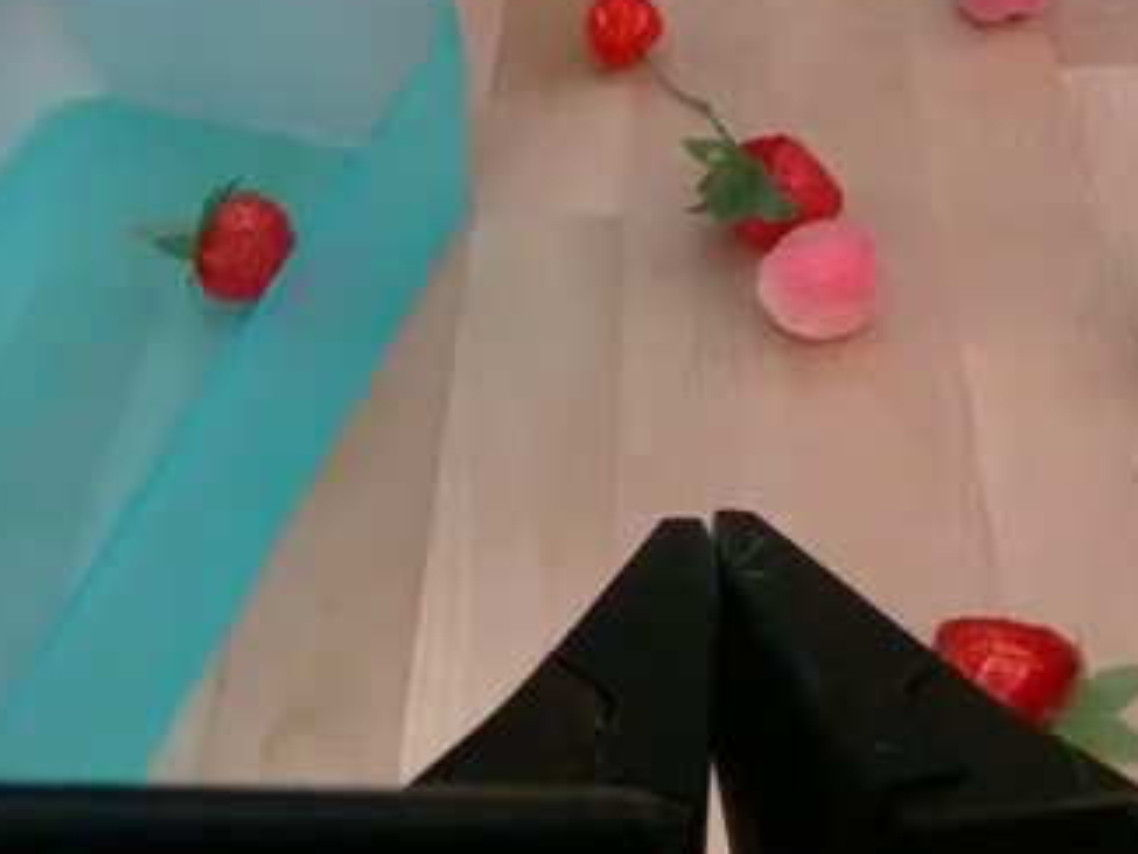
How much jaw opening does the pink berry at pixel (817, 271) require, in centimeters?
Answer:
3
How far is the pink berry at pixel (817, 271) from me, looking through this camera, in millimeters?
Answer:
302
